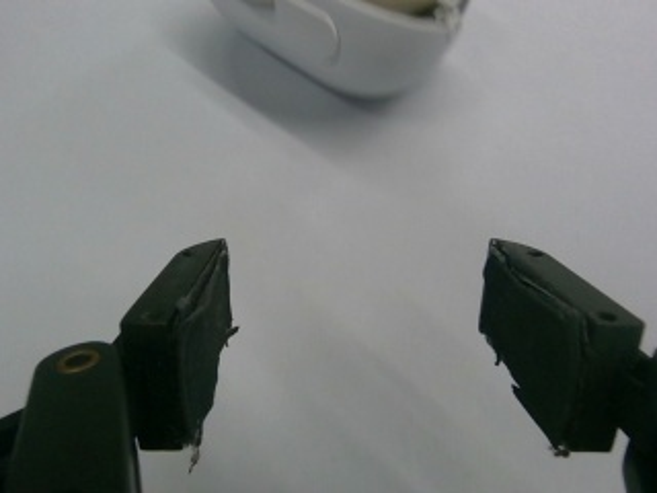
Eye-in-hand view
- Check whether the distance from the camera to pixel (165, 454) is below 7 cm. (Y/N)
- N
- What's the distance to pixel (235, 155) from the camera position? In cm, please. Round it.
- ~21 cm
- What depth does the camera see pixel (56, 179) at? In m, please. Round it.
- ~0.20 m
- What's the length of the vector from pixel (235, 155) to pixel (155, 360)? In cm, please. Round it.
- ~15 cm
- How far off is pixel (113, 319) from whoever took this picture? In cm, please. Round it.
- ~17 cm
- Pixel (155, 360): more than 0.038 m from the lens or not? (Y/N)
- Y
